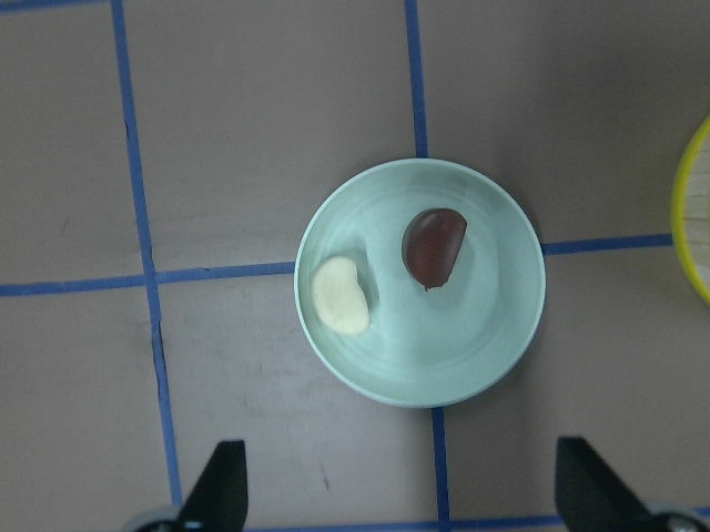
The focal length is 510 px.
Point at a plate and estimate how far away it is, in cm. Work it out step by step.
Location: (435, 346)
Endpoints: (331, 371), (507, 195)
Size in pixels = sqrt((507 - 331)^2 + (371 - 195)^2) = 249 px
True size: about 19.9 cm
Distance = focal length * true size / size in pixels = 510 * 19.9 / 249 = 40.8 cm
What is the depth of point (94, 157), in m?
0.439
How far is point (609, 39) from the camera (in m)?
0.406
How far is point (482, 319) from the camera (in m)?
0.435
